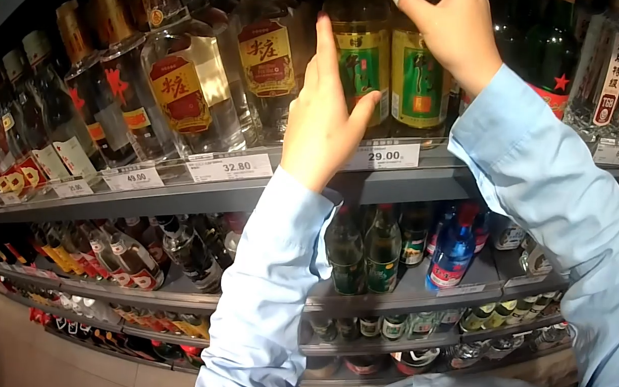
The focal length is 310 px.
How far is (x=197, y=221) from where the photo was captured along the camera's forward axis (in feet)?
1.89

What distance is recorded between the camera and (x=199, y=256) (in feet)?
1.89

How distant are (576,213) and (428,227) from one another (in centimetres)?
35.6

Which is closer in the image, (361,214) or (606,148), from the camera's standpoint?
(606,148)

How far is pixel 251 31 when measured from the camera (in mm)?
284

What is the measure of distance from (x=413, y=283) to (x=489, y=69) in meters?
0.48

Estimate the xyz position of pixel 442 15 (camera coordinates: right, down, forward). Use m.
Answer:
(0.100, -0.142, 0.199)

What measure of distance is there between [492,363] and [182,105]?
4.631 ft

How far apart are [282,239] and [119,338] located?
4.184ft

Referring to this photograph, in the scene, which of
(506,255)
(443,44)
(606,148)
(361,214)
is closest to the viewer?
(443,44)

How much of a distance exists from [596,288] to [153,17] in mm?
468

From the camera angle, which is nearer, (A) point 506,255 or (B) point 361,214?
(B) point 361,214

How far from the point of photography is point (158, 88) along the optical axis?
0.910ft

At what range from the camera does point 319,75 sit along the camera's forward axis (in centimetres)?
26.9

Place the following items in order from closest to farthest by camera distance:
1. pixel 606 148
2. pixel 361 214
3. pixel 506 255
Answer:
1. pixel 606 148
2. pixel 361 214
3. pixel 506 255

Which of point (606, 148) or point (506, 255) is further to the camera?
point (506, 255)

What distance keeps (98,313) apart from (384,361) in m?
1.11

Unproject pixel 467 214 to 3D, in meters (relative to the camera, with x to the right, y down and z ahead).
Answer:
(0.243, 0.032, 0.434)

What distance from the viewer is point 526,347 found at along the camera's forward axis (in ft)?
3.05

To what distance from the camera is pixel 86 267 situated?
66.1cm

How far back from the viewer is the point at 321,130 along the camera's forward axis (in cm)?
26.4

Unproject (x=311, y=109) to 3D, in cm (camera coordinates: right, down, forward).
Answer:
(0.1, -7.5, 27.0)

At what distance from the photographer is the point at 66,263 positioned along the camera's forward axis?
682 millimetres
